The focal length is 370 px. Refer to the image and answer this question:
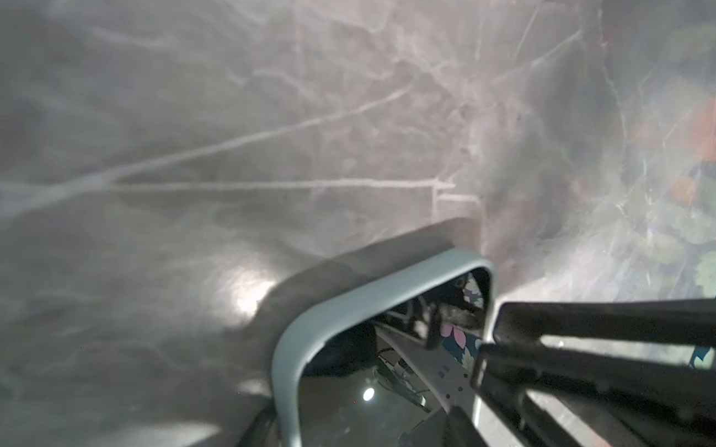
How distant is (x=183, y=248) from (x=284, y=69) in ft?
0.124

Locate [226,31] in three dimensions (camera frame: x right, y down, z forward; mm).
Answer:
(-23, -32, 65)

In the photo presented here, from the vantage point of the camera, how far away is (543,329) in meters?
0.123

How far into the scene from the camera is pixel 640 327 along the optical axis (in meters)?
0.111

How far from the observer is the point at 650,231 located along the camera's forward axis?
24.1 cm

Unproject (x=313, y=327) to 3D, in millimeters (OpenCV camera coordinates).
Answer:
(-11, 24, 91)

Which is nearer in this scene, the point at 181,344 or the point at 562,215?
the point at 181,344

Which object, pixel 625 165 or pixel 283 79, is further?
pixel 625 165

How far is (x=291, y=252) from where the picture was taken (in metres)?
0.086

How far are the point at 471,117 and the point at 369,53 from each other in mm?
41

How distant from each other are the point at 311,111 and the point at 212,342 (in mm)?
51

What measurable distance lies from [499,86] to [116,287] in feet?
0.355

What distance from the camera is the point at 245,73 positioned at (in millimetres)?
69

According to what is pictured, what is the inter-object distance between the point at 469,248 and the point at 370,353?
46 mm

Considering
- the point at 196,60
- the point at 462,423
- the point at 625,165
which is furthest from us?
the point at 625,165

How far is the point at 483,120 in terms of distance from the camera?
0.364 feet

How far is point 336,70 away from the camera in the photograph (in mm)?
79

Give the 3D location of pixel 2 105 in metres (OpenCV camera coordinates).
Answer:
(-0.049, -0.016, 0.052)

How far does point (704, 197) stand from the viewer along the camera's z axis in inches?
11.82

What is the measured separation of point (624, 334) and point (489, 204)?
0.055 meters

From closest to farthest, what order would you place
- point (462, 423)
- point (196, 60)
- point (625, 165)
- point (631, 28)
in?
point (196, 60), point (462, 423), point (631, 28), point (625, 165)

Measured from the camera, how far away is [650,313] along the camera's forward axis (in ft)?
0.359
